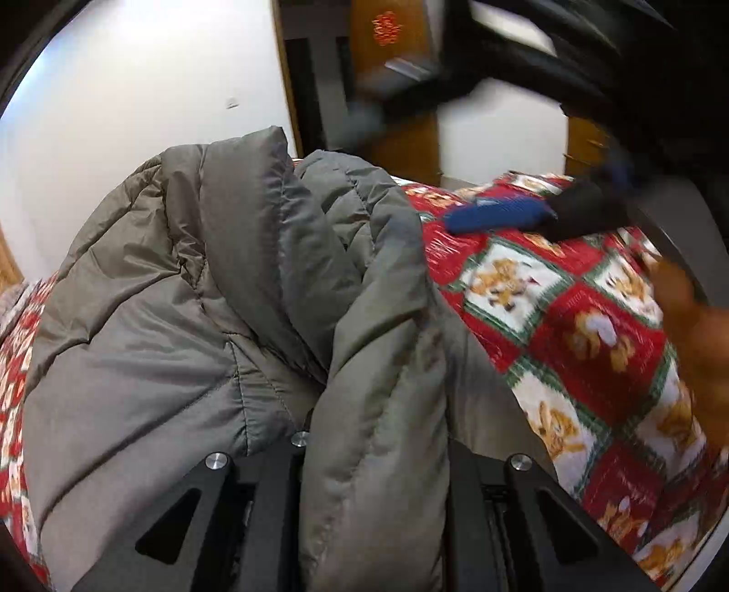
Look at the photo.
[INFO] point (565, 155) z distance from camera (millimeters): 715
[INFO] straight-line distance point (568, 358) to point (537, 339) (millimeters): 29
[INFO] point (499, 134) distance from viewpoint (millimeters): 1380
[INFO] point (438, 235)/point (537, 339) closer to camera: point (537, 339)
